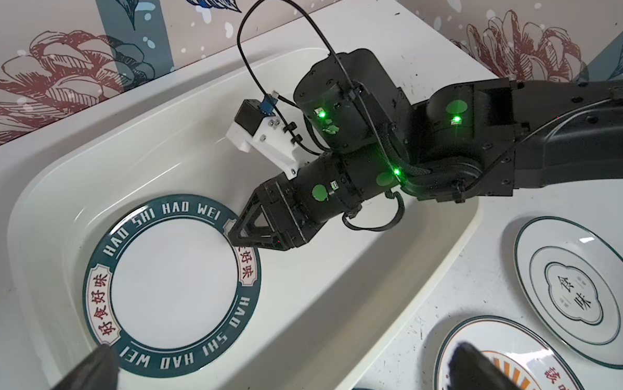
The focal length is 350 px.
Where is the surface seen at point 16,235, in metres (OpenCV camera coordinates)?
(-0.264, 0.033, 0.296)

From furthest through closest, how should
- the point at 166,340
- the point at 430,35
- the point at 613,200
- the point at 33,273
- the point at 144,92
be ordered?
the point at 430,35
the point at 613,200
the point at 144,92
the point at 166,340
the point at 33,273

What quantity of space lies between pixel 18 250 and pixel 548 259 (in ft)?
2.055

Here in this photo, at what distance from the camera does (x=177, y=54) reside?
538mm

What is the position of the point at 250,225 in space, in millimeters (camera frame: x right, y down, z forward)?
(-69, 30, 389)

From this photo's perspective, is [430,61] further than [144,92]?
Yes

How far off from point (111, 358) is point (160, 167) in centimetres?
37.8

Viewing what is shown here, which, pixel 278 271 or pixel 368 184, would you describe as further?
pixel 278 271

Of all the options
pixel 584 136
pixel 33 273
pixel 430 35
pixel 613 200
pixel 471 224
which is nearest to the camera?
pixel 584 136

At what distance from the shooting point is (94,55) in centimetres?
44.2

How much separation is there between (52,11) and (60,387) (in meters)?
0.455

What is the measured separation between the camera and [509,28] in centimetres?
71.0

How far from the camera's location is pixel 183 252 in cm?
40.3

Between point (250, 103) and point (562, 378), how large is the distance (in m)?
0.450

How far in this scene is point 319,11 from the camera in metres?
0.696

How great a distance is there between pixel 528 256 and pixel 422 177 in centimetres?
32.8

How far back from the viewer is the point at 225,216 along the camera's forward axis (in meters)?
0.430

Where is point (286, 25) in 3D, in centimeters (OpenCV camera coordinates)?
(-5.0, -30.7, 65.3)

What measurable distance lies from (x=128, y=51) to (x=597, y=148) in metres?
0.533

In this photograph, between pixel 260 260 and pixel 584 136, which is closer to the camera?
pixel 584 136

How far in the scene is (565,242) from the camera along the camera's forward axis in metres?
0.543

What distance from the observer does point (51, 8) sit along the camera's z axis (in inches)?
14.50

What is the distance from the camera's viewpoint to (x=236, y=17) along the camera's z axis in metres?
0.576
